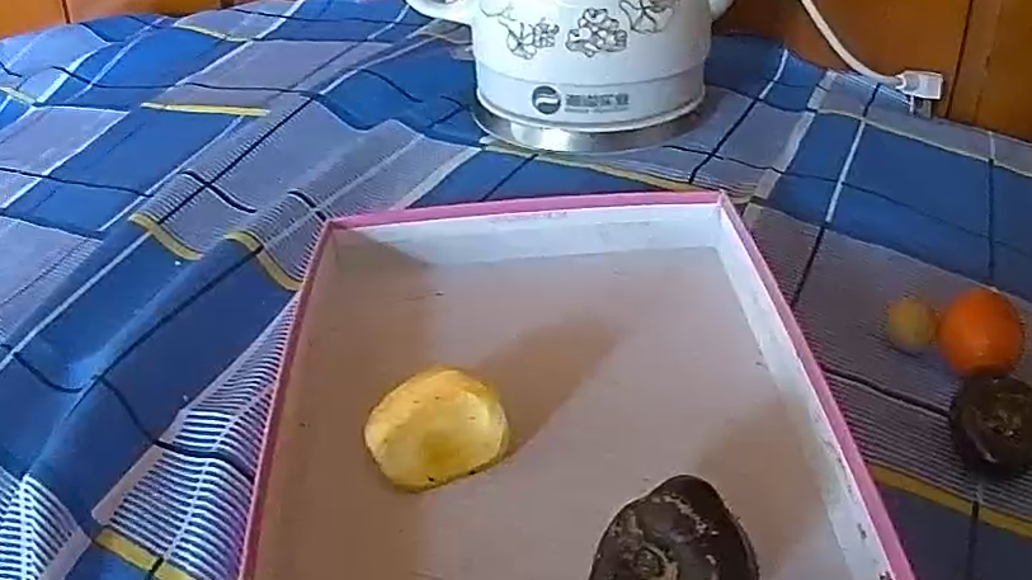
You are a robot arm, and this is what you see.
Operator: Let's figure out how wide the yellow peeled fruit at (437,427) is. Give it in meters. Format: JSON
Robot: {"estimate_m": 0.048}
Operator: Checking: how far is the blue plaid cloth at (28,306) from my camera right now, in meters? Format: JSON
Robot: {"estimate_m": 0.340}
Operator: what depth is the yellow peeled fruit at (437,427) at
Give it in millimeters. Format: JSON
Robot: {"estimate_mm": 257}
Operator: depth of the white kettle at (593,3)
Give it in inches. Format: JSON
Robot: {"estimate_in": 15.6}
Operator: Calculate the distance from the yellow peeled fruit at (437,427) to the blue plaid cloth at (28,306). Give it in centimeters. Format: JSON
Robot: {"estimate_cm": 27.6}
